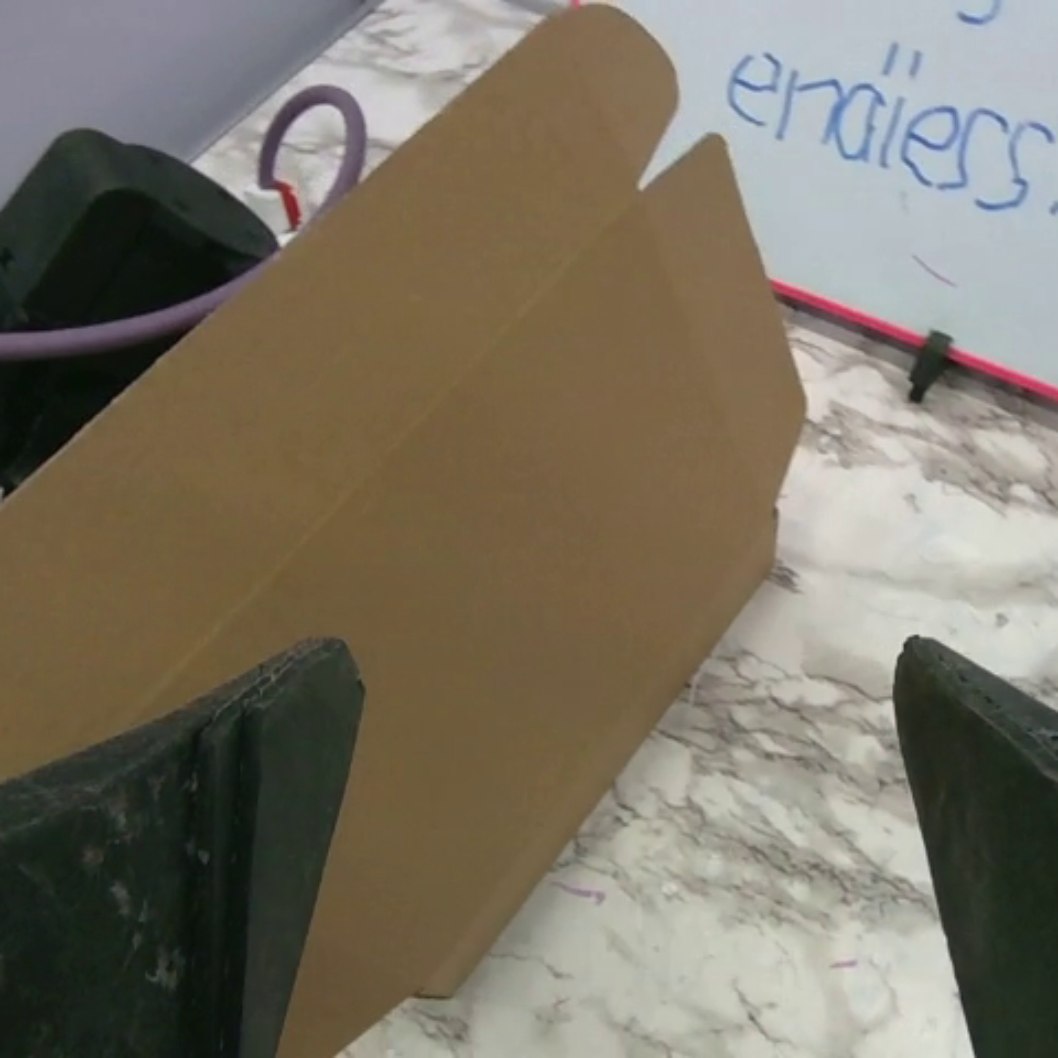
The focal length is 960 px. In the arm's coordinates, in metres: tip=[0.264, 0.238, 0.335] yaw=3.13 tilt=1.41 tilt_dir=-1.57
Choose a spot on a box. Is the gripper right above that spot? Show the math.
Box: at (439, 463)
Going straight down, the gripper lands at: (699, 943)
Error right in the image ≈ -0.071 m
Error up in the image ≈ 0.115 m
Image right, in the arm's axes = (cos(yaw), sin(yaw)) = (cos(3.13), sin(3.13)) = (-1.000, 0.012)
Image up, in the arm's axes = (-sin(yaw), cos(yaw)) = (-0.012, -1.000)
Move = error right × image right + error up × image up = -0.071 × (-1.000, 0.012) + 0.115 × (-0.012, -1.000) = (0.070, -0.116) m
Goal = tip + move = (0.264, 0.238) + (0.070, -0.116) = (0.334, 0.122) m
Distance to move = √(0.070² + (-0.116)²) = 0.135 m
Lined up (within 0.02 m)? 0.135 ≥ 0.02, so no
